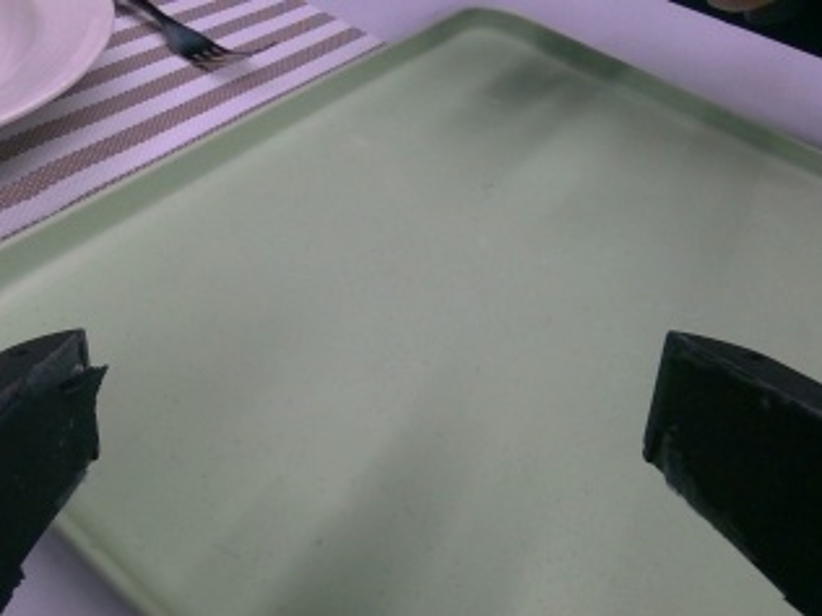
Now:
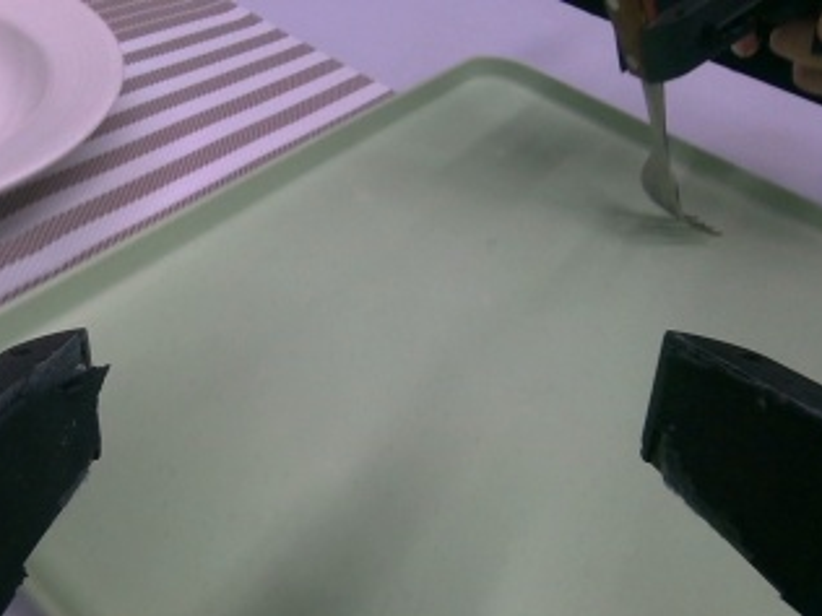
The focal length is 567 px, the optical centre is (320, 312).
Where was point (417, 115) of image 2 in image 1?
[411, 65]
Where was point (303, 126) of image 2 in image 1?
[296, 76]
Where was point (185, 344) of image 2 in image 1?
[184, 282]
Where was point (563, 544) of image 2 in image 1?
[561, 465]
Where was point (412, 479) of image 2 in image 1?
[411, 406]
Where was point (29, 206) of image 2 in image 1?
[24, 154]
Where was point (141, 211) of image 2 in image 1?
[136, 158]
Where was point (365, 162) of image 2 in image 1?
[359, 110]
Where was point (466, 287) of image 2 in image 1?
[463, 227]
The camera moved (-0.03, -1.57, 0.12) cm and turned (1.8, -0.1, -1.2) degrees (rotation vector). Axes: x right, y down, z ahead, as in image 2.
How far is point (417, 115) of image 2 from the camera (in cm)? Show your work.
Same point in image 1: (411, 65)
Lens distortion: small
With the camera's turn undone = (411, 65) rotated by (-1.8, 0.1, 1.2) degrees = (416, 88)
Parallax in y = 88 - 115 = -27 px
Pixels from centre = 88 - 312 = -224 px
Depth = (focal length * move down - pixels from centre * move ahead) / parallax = (567 * (-1.57) - (-224) * 0.12) / (-27) = (-890.19 - (-26.88)) / (-27) = -863.31 / (-27) = 32.0 cm
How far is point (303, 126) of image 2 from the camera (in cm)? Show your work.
Same point in image 1: (296, 76)
Lens distortion: small
With the camera's turn undone = (296, 76) rotated by (-1.8, 0.1, 1.2) degrees = (302, 96)
Parallax in y = 96 - 126 = -30 px
Pixels from centre = 96 - 312 = -216 px
Depth = (focal length * move down - pixels from centre * move ahead) / parallax = (567 * (-1.57) - (-216) * 0.12) / (-30) = (-890.19 - (-25.92)) / (-30) = -864.27 / (-30) = 28.8 cm
